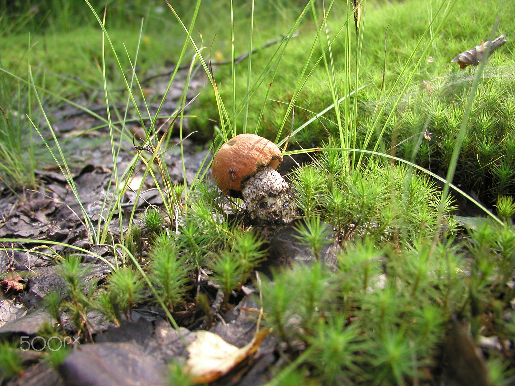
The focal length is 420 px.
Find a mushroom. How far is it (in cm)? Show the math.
Pixel: (254, 178)
Edge pixels: (228, 141), (288, 222)
Span in pixels = sqrt((288 - 228)^2 + (222 - 141)^2) = 101 px
Physical span: about 7.8 cm
Depth = focal length * physical span / span in pixels = 420 * 7.8 / 101 = 32.4 cm
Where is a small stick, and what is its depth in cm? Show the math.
Pixel: (223, 63)
Edge pixels: (139, 83), (297, 35)
Span in pixels = sqrt((297 - 139)^2 + (83 - 35)^2) = 165 px
Physical span: about 25.2 cm
Depth = focal length * physical span / span in pixels = 420 * 25.2 / 165 = 64.1 cm
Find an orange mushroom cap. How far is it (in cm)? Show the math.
Pixel: (243, 161)
Edge pixels: (215, 180), (272, 142)
Span in pixels = sqrt((272 - 215)^2 + (180 - 142)^2) = 69 px
Physical span: about 5.2 cm
Depth = focal length * physical span / span in pixels = 420 * 5.2 / 69 = 31.7 cm
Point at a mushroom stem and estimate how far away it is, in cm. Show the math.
Pixel: (269, 197)
Edge pixels: (252, 176), (290, 222)
Span in pixels = sqrt((290 - 252)^2 + (222 - 176)^2) = 60 px
Physical span: about 4.5 cm
Depth = focal length * physical span / span in pixels = 420 * 4.5 / 60 = 31.5 cm
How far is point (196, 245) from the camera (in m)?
0.29
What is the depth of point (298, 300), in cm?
24.1
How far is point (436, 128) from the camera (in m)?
0.38
